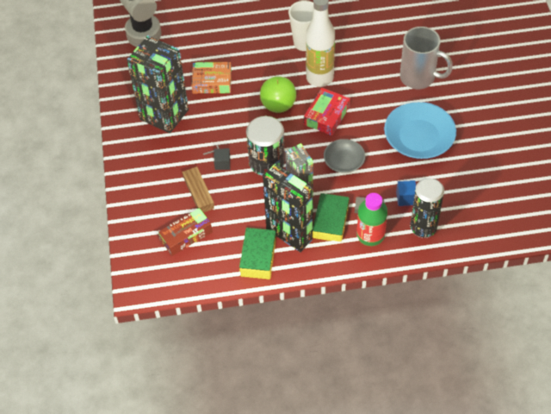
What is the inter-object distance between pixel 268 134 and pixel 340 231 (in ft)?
0.785

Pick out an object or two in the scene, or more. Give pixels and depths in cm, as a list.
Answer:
- can (265, 144): 201.7 cm

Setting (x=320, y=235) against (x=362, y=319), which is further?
(x=362, y=319)

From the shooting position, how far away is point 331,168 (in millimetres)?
2093

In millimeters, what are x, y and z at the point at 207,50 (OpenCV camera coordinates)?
(-151, -349, 2302)

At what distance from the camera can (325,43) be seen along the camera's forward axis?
2123mm

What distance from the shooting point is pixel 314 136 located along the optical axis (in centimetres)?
216.0

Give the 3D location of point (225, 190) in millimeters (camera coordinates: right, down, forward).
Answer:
(-100, -34, 2091)

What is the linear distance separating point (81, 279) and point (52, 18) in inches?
38.07

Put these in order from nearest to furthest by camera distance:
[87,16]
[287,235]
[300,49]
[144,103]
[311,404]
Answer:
[287,235], [144,103], [300,49], [311,404], [87,16]

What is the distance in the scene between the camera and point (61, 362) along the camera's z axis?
2.596m

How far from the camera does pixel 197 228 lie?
6.570ft

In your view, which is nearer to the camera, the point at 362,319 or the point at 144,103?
the point at 144,103

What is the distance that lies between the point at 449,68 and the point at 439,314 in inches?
29.11

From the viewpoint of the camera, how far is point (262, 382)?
2551 mm

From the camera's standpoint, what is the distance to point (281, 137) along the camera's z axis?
2027 millimetres

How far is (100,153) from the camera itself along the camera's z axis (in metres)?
2.957

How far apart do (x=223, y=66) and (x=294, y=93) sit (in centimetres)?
18.3
